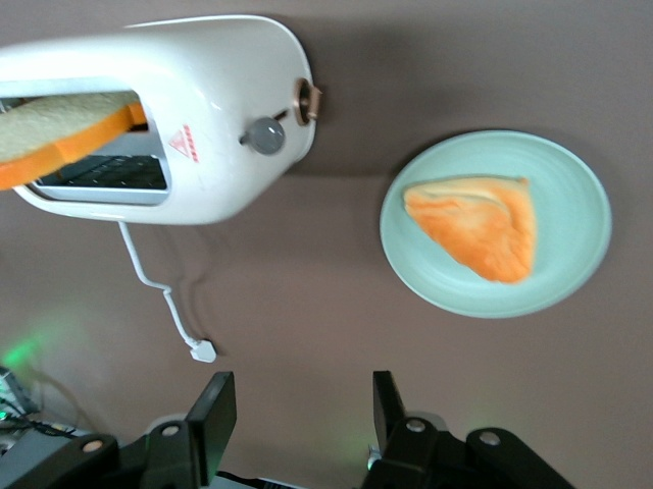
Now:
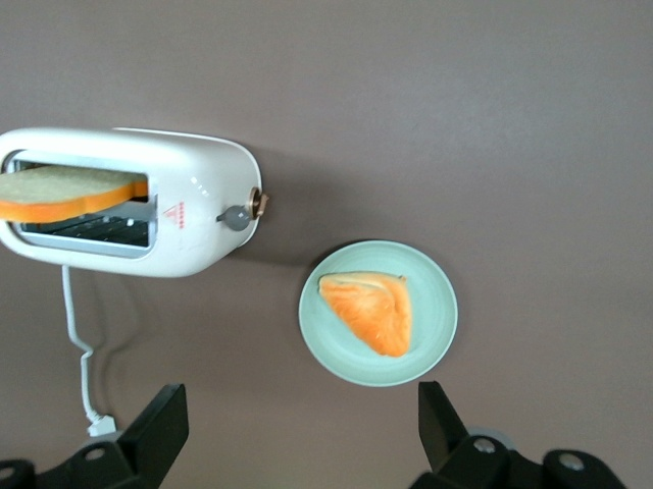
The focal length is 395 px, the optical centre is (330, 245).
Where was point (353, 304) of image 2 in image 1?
[452, 224]
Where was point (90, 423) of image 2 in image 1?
[190, 348]
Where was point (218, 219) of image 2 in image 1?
[242, 141]
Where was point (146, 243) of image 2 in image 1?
[165, 185]
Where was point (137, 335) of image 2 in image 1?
[212, 267]
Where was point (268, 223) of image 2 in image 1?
[330, 124]
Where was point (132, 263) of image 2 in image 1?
[156, 211]
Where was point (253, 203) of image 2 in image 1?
[300, 102]
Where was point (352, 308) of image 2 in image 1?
[451, 229]
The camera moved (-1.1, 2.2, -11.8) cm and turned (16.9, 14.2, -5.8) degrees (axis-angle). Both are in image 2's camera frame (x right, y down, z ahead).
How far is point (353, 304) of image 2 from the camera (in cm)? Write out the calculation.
Match in image 1: (452, 224)
Lens distortion: small
Corrected for the turn = (452, 224) rotated by (-16.9, -14.2, 5.8) degrees = (348, 349)
Parallax in y = 349 - 304 = 45 px
Pixels from centre = 349 - 245 = 104 px
Depth = (focal length * move down - pixels from centre * move ahead) / parallax = (395 * 2.2 - 104 * (-11.8)) / 45 = (869 - (-1227.2)) / 45 = 2096.2 / 45 = 46.6 cm
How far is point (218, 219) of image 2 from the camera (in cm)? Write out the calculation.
Match in image 1: (242, 141)
Lens distortion: small
Corrected for the turn = (242, 141) rotated by (-16.9, -14.2, 5.8) degrees = (142, 243)
Parallax in x = 142 - 218 = -76 px
Pixels from centre = 142 - 330 = -188 px
Depth = (focal length * move right - pixels from centre * move ahead) / parallax = (395 * (-1.1) - (-188) * (-11.8)) / (-76) = (-434.5 - 2218.4) / (-76) = -2652.9 / (-76) = 34.9 cm
